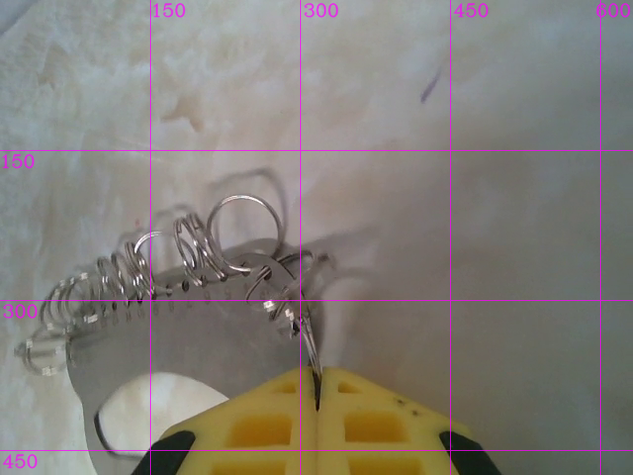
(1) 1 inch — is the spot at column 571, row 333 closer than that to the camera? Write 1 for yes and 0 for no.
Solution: 0
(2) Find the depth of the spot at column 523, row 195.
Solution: 3.1 inches
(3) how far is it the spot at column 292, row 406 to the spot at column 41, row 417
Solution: 8.2 inches
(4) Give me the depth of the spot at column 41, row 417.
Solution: 8.2 inches
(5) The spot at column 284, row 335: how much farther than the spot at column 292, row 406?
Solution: 1.5 inches
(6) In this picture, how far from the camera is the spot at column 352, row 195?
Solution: 4.0 inches
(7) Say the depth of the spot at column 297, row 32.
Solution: 4.7 inches
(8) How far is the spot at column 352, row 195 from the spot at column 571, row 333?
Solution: 2.2 inches
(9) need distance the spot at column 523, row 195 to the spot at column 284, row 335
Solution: 2.7 inches
